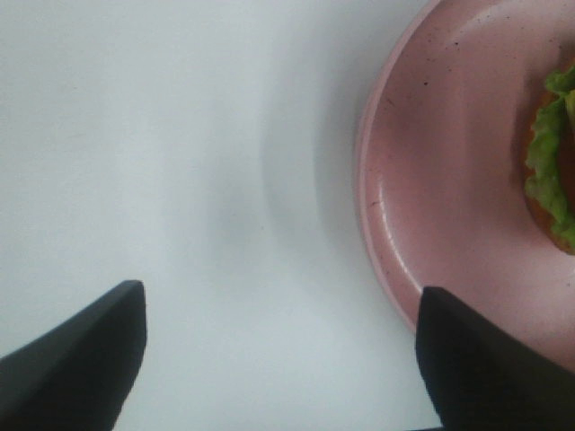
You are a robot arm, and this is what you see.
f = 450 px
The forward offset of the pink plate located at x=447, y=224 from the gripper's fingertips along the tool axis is 0.109 m.
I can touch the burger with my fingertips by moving 0.117 m right, 0.022 m up and 0.104 m forward.
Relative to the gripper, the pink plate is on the right.
